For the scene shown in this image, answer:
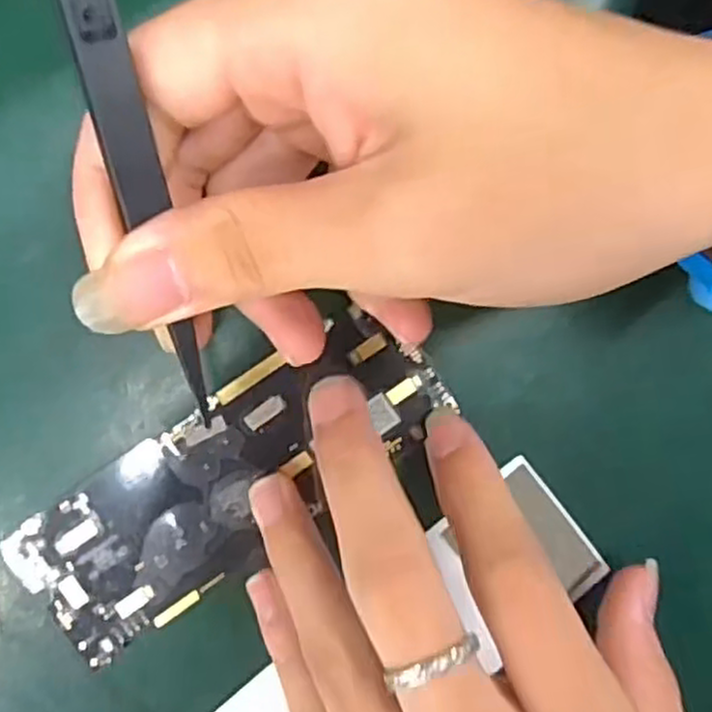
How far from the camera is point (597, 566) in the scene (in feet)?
0.74

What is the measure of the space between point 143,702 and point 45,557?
0.05 metres

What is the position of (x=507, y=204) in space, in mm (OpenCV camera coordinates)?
(27, -27, 131)

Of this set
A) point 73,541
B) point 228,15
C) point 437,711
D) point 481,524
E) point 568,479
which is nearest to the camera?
point 228,15

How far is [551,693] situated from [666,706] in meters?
0.05

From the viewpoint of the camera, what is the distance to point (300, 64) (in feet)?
0.43

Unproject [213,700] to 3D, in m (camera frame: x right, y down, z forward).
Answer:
(-0.040, 0.097, 0.210)

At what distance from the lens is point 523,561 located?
0.17 m

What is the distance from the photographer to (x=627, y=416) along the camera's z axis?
226mm

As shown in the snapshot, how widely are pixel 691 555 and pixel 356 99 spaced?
184mm

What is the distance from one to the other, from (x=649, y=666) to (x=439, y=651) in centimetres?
7.3

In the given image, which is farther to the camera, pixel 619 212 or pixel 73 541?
pixel 73 541

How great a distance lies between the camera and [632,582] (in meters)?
0.20

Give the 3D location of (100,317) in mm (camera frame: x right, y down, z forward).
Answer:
(-49, -7, 144)

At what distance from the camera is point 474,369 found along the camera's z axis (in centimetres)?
21.8

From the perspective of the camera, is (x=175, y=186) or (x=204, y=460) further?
(x=204, y=460)

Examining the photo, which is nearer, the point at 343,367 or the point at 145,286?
the point at 145,286

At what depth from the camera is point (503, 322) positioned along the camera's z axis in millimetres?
217

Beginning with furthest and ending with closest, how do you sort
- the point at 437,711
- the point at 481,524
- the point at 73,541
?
the point at 73,541
the point at 481,524
the point at 437,711

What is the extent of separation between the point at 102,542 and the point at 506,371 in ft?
0.41

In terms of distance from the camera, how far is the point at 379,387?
0.702 ft

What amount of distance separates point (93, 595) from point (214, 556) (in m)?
0.03

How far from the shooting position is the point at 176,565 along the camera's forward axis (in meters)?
0.21
